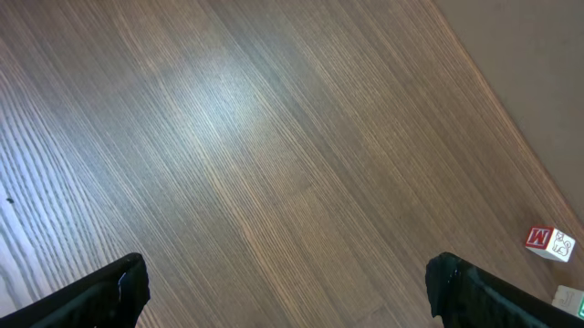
Give the lateral move that would center the gripper on the cube at (548,242).
Right 30.6 cm
Checking: how far is the cube at (548,242) from my camera right now?
34.8 cm
